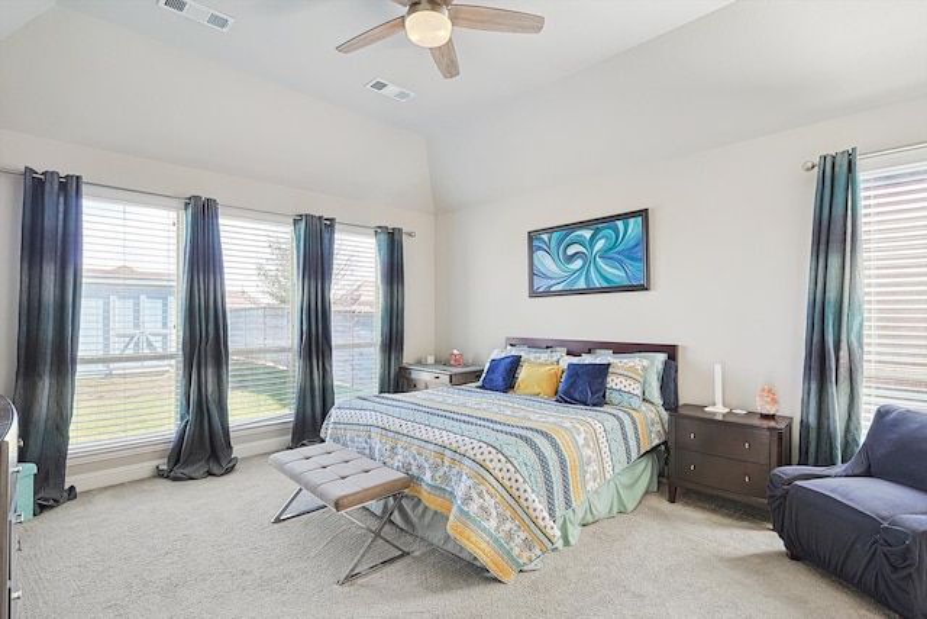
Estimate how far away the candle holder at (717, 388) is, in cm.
348.6
